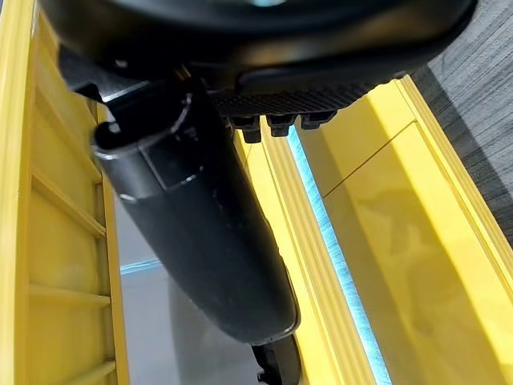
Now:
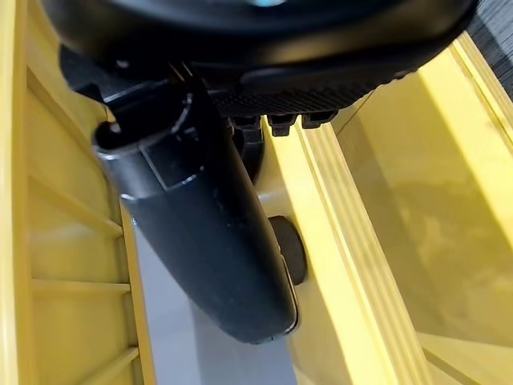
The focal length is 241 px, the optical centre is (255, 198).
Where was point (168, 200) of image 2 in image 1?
on the gripper
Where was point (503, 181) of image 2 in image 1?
[486, 273]
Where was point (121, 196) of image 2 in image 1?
on the gripper
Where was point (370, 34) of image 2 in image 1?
on the gripper
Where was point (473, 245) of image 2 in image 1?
[459, 328]
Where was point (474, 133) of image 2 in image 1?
[458, 223]
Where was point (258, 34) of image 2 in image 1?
on the gripper
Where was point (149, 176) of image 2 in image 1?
on the gripper
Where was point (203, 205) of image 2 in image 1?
on the gripper
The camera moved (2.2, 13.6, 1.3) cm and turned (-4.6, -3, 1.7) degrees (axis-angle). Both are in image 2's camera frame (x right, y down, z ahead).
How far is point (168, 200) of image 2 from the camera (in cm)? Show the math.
In image 1: it moves with the camera, so can't triangulate
Depth by eye ≈ 5.3 cm
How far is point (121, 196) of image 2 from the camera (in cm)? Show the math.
In image 1: it moves with the camera, so can't triangulate
Depth by eye ≈ 5.5 cm
